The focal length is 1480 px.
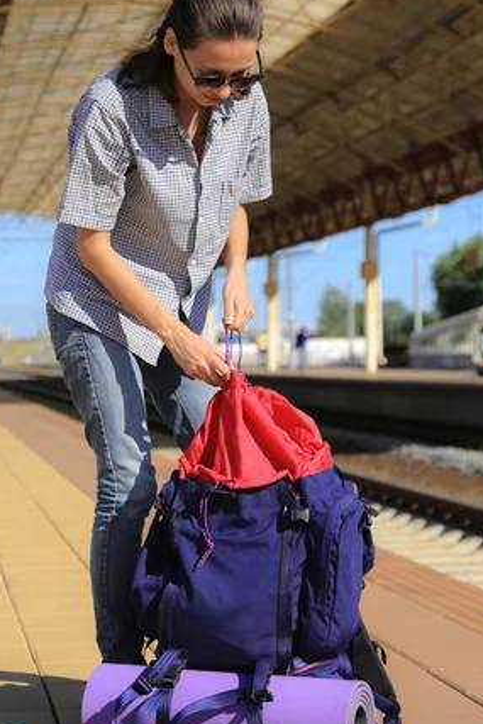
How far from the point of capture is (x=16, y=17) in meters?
33.1

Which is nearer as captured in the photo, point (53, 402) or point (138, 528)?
point (138, 528)

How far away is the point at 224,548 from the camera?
3410mm

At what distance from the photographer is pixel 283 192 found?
50319 mm

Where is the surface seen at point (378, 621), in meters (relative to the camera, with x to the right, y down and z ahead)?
(0.50, 0.94, 5.36)

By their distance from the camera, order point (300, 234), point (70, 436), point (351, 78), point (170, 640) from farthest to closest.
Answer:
1. point (300, 234)
2. point (351, 78)
3. point (70, 436)
4. point (170, 640)

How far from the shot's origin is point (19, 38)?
35404mm

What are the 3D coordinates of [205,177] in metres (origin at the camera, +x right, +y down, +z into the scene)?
(-0.09, -0.45, 3.62)

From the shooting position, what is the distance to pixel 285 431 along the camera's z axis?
3.62 m

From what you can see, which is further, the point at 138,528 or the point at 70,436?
the point at 70,436

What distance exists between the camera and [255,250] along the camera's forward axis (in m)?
58.5

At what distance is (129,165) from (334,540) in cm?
103

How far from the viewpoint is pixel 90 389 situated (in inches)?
145

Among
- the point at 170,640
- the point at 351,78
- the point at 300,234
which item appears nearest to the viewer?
the point at 170,640

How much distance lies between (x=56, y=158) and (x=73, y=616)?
164 ft

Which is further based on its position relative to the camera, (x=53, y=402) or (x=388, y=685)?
(x=53, y=402)

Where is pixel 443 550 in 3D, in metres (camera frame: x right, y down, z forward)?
(1.32, 1.23, 9.67)

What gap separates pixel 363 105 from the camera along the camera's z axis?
122ft

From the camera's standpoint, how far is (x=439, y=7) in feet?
93.9

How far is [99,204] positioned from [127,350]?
0.39m

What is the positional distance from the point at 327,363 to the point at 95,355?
75.9 metres

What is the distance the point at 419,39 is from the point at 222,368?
92.5ft

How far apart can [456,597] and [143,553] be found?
2.83 meters
